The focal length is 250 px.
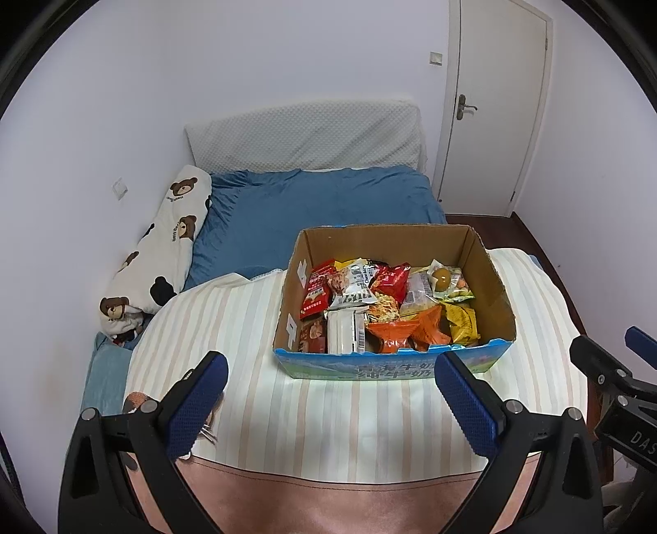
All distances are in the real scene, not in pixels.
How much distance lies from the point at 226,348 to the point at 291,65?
1515 millimetres

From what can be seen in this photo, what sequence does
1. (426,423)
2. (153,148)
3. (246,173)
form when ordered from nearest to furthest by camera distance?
(426,423), (153,148), (246,173)

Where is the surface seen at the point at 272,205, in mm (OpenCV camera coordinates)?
(-302, -384, 1270)

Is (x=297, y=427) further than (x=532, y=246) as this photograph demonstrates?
No

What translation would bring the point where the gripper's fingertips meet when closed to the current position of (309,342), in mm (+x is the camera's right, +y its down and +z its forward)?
(-32, 69, 263)

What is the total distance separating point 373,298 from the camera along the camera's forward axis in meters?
0.41

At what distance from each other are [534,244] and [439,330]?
2034 millimetres

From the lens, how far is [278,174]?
146.0cm

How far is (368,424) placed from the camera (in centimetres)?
32.1

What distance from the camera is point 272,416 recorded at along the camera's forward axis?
0.34m

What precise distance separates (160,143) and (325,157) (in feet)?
3.40

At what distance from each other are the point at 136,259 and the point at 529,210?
2719mm

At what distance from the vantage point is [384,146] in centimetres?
141.8

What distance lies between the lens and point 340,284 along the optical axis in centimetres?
40.7

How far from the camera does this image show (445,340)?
0.35m

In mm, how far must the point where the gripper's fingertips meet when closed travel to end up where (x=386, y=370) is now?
230

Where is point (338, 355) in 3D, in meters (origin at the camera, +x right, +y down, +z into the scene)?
(0.010, 0.092, 0.291)

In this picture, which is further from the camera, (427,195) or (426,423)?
(427,195)

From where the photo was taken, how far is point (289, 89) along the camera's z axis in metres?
1.19

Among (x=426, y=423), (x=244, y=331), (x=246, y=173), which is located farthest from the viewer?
(x=246, y=173)

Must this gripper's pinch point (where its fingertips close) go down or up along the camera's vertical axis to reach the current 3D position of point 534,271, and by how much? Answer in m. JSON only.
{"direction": "up", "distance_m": 0.049}

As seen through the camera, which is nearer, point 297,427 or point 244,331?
point 297,427

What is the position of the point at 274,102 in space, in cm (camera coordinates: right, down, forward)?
(-34.0, -107.5, 124.3)

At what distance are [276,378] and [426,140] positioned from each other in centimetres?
170.1

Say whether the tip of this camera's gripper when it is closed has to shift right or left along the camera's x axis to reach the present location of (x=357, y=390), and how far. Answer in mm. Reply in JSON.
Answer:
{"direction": "right", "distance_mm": 42}

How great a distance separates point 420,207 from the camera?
1.16 m

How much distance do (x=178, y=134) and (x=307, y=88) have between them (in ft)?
2.84
